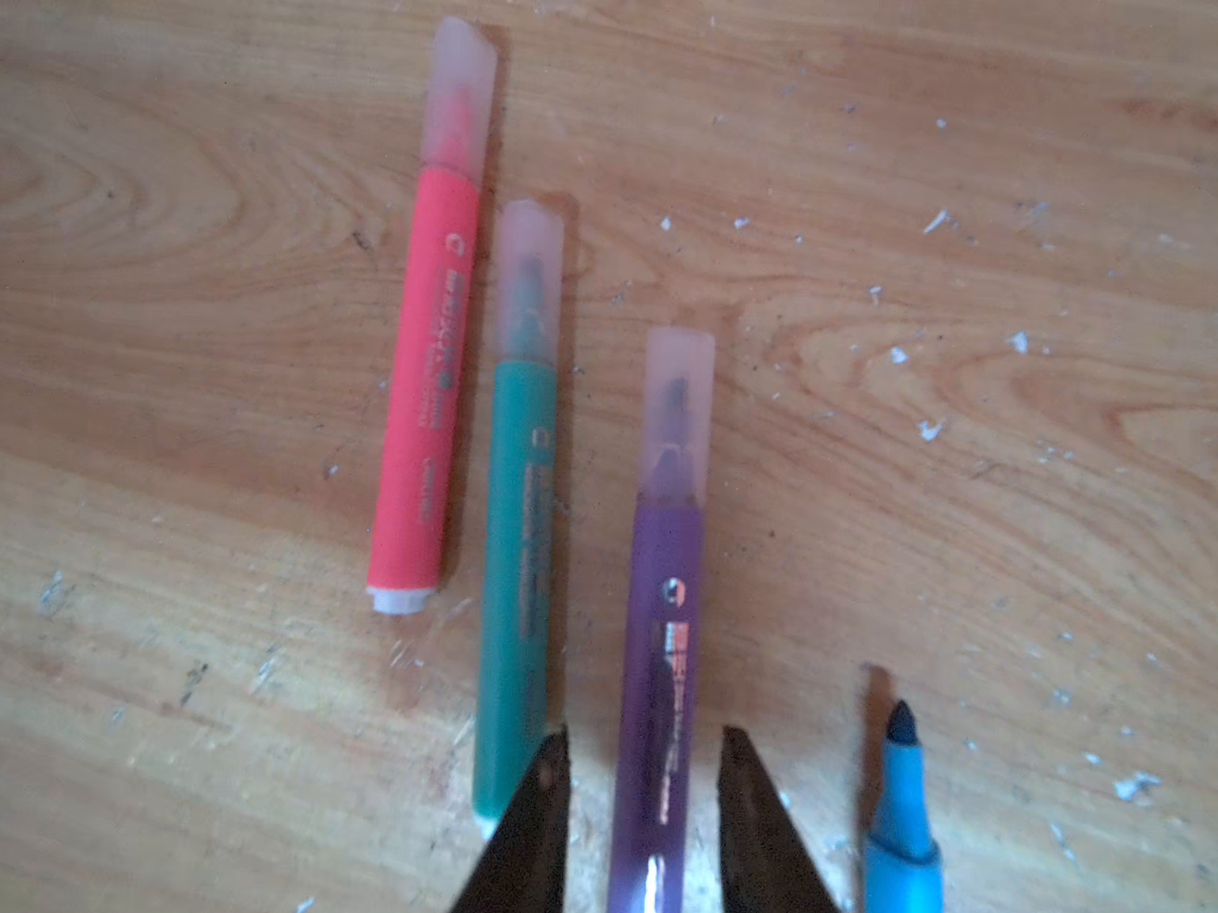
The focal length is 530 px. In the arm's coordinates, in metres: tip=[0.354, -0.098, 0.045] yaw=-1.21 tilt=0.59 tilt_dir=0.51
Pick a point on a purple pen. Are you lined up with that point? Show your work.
Purple pen: at (662, 576)
Spot straight below the gripper: (635, 729)
Error right in the image ≈ 0.006 m
Error up in the image ≈ 0.029 m
Image right, in the arm's axes = (cos(yaw), sin(yaw)) = (cos(-1.21), sin(-1.21)) = (0.353, -0.936)
Image up, in the arm's axes = (-sin(yaw), cos(yaw)) = (0.936, 0.353)
Move = error right × image right + error up × image up = 0.006 × (0.353, -0.936) + 0.029 × (0.936, 0.353) = (0.029, 0.005) m
Goal = tip + move = (0.354, -0.098) + (0.029, 0.005) = (0.383, -0.093) m
Length of the move = √(0.029² + 0.005²) = 0.029 m
Lined up (within 0.02 m)? 0.029 ≥ 0.02, so no
